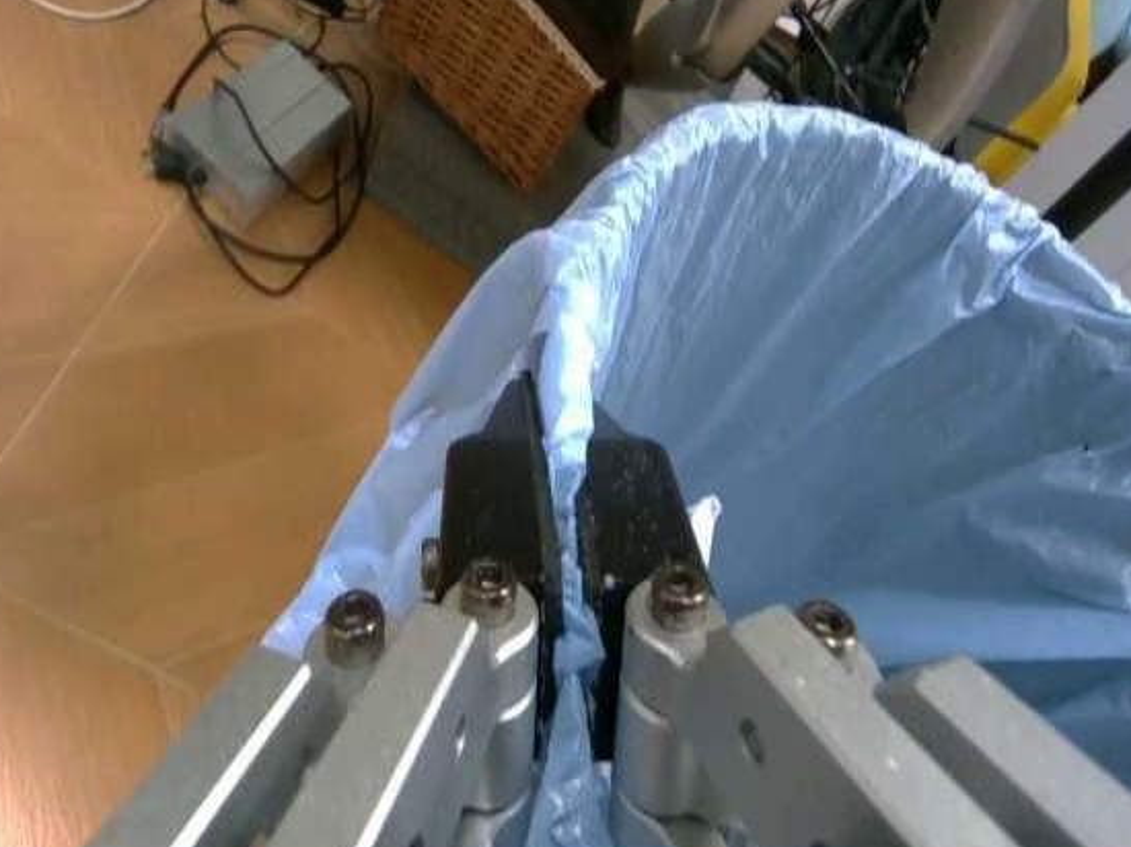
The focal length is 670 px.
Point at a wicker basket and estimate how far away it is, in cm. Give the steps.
Pixel: (465, 31)
Edge pixels: (429, 94), (532, 0)
Size in the image = sqrt((532 - 429)^2 + (94 - 0)^2) = 139 px
Physical size: about 18.1 cm
Distance from the camera = focal length * physical size / size in the image = 670 * 18.1 / 139 = 87.2 cm
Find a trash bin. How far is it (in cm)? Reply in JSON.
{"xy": [872, 356], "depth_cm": 21.8}
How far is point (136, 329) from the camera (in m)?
0.754
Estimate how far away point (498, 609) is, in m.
0.086
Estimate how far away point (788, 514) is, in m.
0.249
